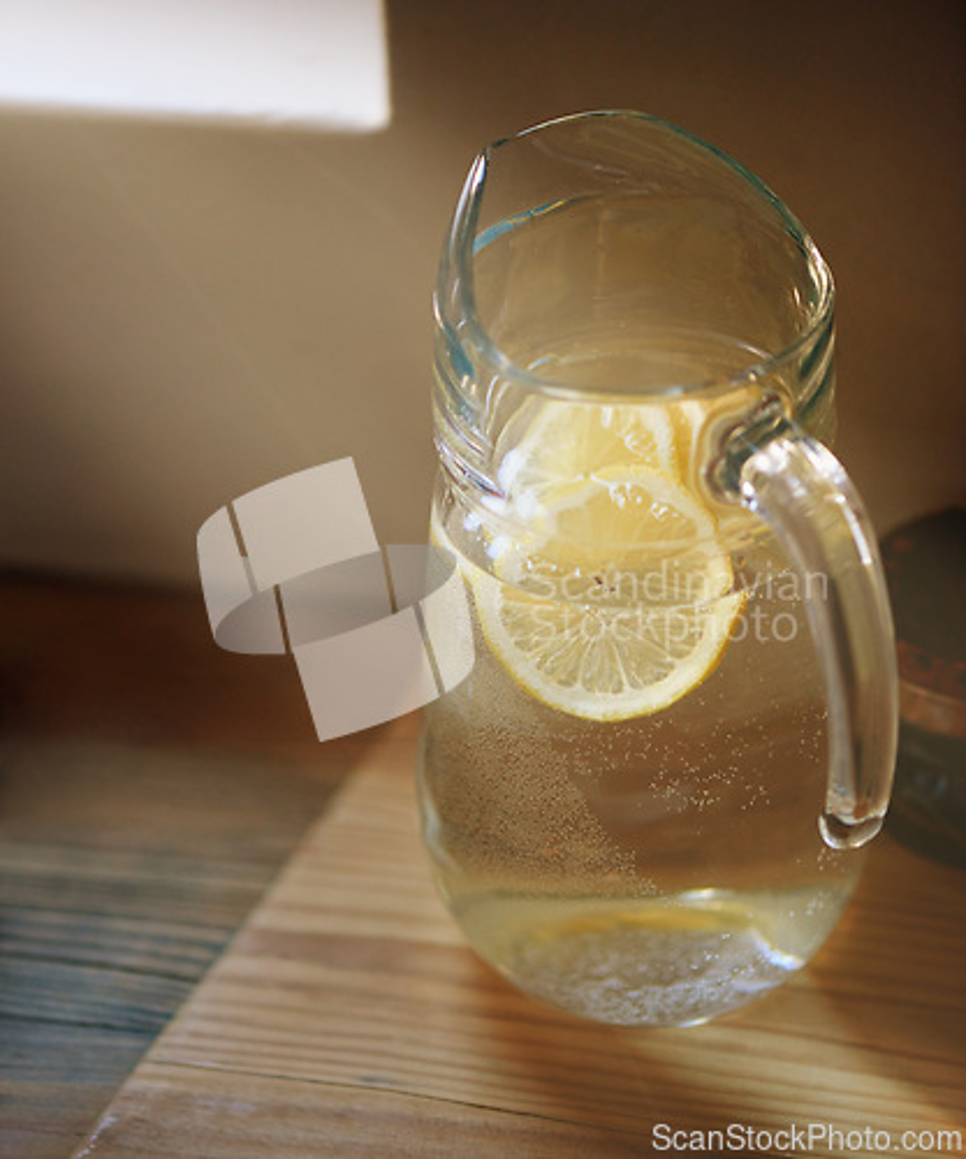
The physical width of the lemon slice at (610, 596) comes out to 6.0 cm.
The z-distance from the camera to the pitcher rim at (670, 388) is 47.3 cm.
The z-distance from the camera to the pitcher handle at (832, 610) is 47.5 cm.
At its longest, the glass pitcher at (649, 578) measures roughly 22.4 cm.
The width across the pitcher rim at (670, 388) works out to 9.0 cm.
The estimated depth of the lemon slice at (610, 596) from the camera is 51.6 cm.
